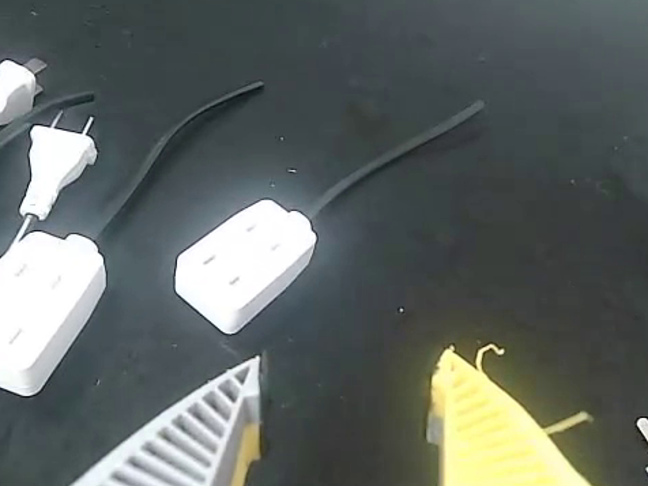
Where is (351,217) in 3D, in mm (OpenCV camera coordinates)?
(12, -11, 268)

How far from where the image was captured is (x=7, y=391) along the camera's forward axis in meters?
0.19

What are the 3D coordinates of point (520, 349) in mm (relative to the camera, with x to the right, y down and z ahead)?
(77, 42, 243)

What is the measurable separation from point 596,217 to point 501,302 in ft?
0.27

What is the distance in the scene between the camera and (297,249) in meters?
0.23

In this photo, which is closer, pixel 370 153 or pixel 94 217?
pixel 94 217

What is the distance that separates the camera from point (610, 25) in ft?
1.36

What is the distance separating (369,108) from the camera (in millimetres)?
315

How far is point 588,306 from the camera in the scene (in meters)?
0.26

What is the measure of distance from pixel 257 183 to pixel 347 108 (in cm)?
7.3

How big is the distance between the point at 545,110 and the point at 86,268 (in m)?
0.26

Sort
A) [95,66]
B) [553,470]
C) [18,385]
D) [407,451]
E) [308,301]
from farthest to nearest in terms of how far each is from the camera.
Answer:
[95,66]
[308,301]
[407,451]
[18,385]
[553,470]

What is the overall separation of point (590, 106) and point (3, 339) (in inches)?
12.46

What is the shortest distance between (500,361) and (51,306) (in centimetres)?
16.1

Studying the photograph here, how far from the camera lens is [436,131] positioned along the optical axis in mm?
313

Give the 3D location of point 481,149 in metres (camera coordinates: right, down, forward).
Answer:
(0.079, -0.047, 0.313)

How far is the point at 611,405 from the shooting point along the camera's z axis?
9.30 inches

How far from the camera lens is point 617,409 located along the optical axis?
235mm

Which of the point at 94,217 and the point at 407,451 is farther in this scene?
the point at 94,217

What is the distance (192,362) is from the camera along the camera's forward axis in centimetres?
21.2

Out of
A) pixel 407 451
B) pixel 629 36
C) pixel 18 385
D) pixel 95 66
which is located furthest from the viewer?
pixel 629 36

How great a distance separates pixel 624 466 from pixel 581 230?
0.367 ft

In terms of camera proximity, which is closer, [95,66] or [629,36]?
[95,66]
